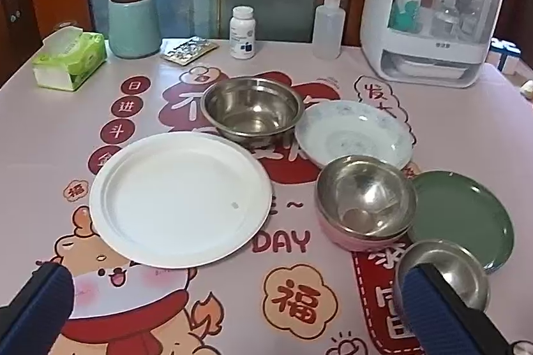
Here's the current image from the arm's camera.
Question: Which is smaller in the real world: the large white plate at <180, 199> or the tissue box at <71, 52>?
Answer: tissue box

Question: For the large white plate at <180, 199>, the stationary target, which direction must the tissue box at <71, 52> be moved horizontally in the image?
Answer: right

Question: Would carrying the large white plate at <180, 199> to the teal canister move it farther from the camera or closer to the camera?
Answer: farther

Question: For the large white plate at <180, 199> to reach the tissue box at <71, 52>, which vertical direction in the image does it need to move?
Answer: up

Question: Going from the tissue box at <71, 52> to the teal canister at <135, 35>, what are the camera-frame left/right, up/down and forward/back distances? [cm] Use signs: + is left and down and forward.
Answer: -11.1, -4.7, +6.6

